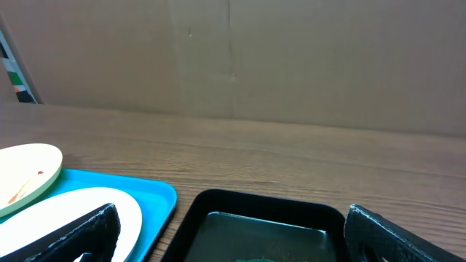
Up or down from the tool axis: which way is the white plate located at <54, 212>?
down
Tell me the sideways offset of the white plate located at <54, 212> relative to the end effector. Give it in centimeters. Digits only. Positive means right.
-25.5
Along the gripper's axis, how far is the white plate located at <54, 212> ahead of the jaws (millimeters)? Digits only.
183
